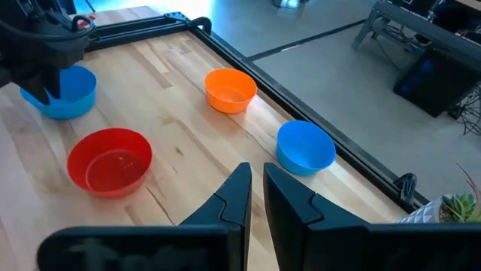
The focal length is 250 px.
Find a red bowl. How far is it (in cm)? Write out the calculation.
Pixel: (109, 160)
Edge pixels: (75, 147), (143, 175)
Apparent size = √((143 − 75)² + (175 − 147)²) = 74 px
Physical size ≈ 11.2 cm
Depth = focal length × physical size ÷ apparent size = 250 × 11.2 ÷ 74 = 37.8 cm
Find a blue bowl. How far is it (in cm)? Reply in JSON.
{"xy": [306, 149], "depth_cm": 51.8}
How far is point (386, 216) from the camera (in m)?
0.462
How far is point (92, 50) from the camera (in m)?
0.600
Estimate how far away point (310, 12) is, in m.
3.379
